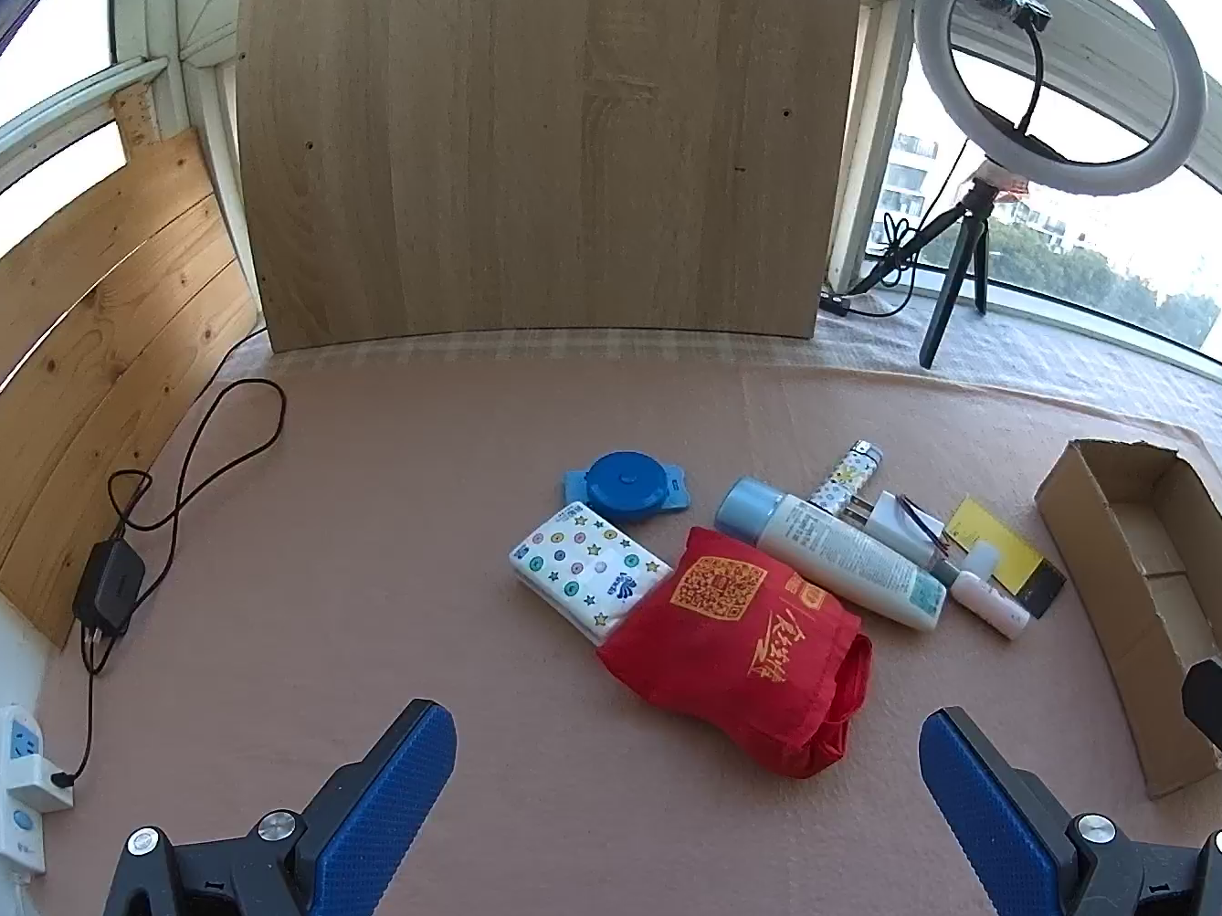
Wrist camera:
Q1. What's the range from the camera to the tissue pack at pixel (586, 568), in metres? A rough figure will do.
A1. ~0.29 m

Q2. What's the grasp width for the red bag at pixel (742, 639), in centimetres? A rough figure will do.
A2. ~12 cm

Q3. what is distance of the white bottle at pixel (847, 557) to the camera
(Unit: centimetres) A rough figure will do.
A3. ~31 cm

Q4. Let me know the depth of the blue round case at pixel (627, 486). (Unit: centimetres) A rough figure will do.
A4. ~34 cm

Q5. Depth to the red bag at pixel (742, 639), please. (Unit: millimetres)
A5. ~247 mm

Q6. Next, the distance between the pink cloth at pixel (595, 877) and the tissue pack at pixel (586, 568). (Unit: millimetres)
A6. ~154 mm

